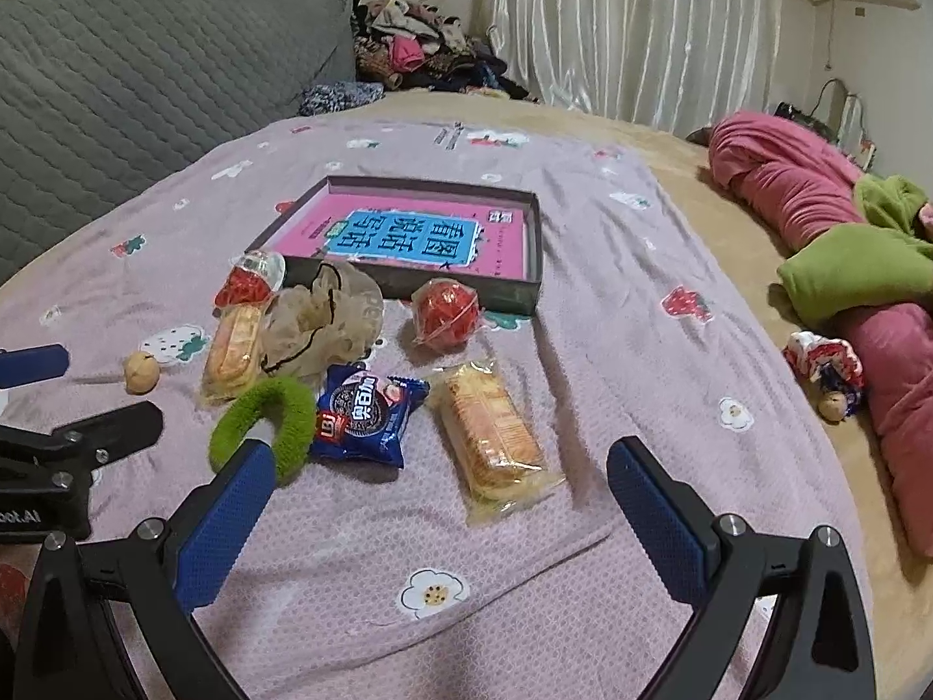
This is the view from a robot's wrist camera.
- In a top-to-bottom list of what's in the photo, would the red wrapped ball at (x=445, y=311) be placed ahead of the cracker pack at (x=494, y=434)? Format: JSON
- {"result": "yes"}
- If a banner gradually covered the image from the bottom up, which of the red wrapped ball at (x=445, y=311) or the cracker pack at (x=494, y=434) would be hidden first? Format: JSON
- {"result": "the cracker pack"}
